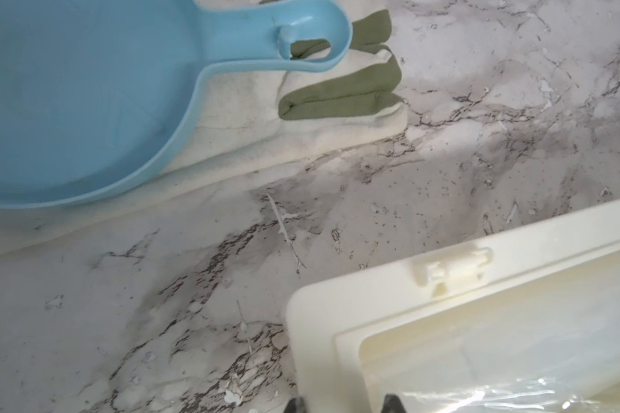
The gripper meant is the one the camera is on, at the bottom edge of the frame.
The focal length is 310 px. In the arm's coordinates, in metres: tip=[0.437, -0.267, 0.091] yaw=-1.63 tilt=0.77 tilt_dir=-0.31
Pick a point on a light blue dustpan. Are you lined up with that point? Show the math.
Light blue dustpan: pixel (69, 50)
Going straight down, the gripper lands at: (337, 409)
Offset right in the image ≈ -0.130 m
Offset up in the image ≈ 0.155 m
Image right, in the arm's axes = (cos(yaw), sin(yaw)) = (cos(-1.63), sin(-1.63)) = (-0.059, -0.998)
Image up, in the arm's axes = (-sin(yaw), cos(yaw)) = (0.998, -0.059)
Move = offset right × image right + offset up × image up = -0.130 × (-0.059, -0.998) + 0.155 × (0.998, -0.059) = (0.162, 0.121) m
Goal = tip + move = (0.437, -0.267) + (0.162, 0.121) = (0.599, -0.146) m
Length of the move = √(0.162² + 0.121²) = 0.202 m
Lined up (within 0.02 m)? 0.202 ≥ 0.02, so no
